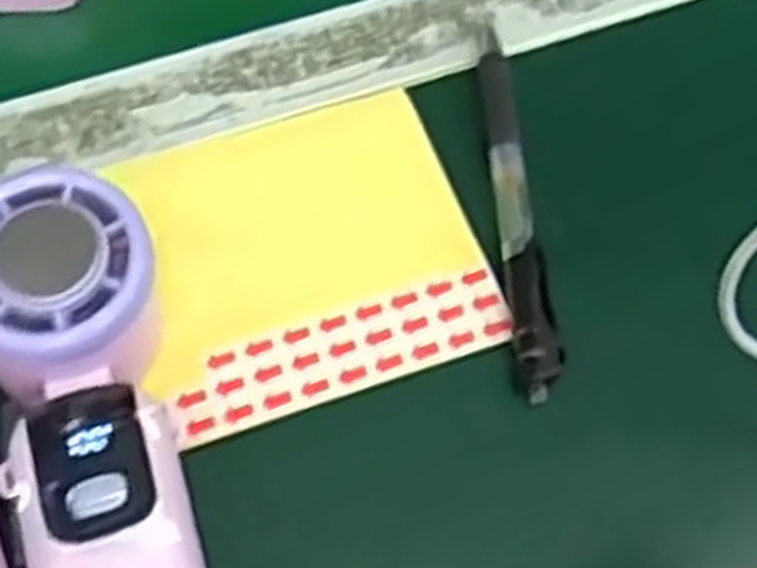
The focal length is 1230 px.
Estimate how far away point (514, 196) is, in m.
0.405
